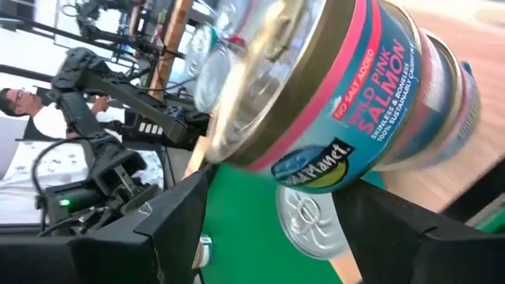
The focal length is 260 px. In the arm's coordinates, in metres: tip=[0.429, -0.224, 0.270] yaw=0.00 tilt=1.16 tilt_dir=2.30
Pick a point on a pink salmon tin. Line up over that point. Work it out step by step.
Pink salmon tin: pixel (331, 94)
Spot straight below the gripper: (492, 219)
Gap right in the picture ≈ 0.043 m, after correcting for the viewing angle (in raw pixels, the point is left of the landing spot)
Gap up in the picture ≈ 0.017 m
Picture right, in the arm's axes = (cos(yaw), sin(yaw)) = (cos(0.00), sin(0.00)) = (1.000, 0.000)
Picture up, in the arm's axes = (-sin(yaw), cos(yaw)) = (0.000, 1.000)
Move = gap right × picture right + gap up × picture up = 0.043 × (1.000, 0.000) + 0.017 × (0.000, 1.000) = (0.043, 0.017) m
New position = tip + move = (0.429, -0.224) + (0.043, 0.017) = (0.472, -0.207) m
Distance to move = √(0.043² + 0.017²) = 0.046 m
Lined up before the move (within 0.02 m)? 0.046 ≥ 0.02, so no
